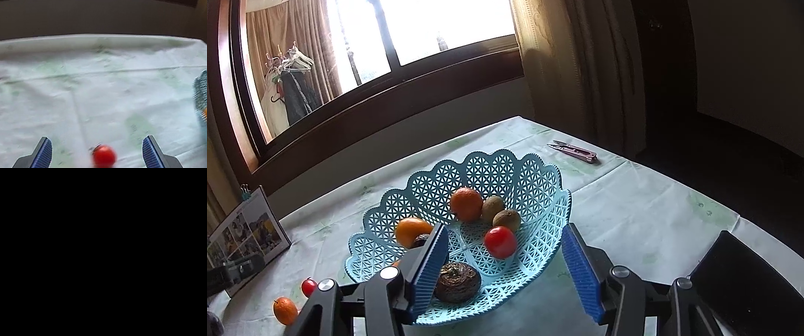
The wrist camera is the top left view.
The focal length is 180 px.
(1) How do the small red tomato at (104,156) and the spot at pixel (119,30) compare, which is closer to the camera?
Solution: Pretty sure it's the small red tomato at (104,156).
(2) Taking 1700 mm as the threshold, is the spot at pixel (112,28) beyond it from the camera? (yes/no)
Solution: no
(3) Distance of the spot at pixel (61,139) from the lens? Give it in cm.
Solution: Roughly 22.0 cm from the viewpoint.
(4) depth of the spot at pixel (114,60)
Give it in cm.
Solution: Roughly 37.3 cm.
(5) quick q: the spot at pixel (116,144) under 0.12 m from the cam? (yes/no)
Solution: no
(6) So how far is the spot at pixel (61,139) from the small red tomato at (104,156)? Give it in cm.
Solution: Straight line: 6.4 cm.
